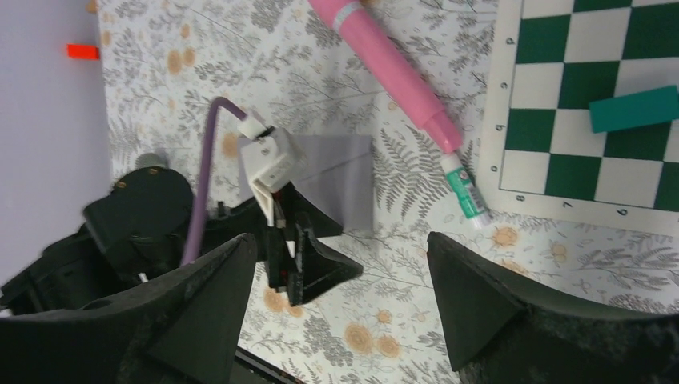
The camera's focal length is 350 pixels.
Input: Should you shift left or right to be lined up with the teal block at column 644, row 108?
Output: Easy: right.
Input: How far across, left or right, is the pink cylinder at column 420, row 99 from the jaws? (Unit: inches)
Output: 2.9 inches right, more or less.
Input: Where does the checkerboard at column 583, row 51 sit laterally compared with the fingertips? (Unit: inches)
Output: Roughly 7.6 inches right.
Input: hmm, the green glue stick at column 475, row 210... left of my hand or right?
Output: It's right for the green glue stick at column 475, row 210.
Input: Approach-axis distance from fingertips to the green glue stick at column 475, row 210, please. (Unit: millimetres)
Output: About 115 millimetres, forward only.
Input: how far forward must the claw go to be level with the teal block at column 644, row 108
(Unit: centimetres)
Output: 12.7 centimetres in the pointing direction.
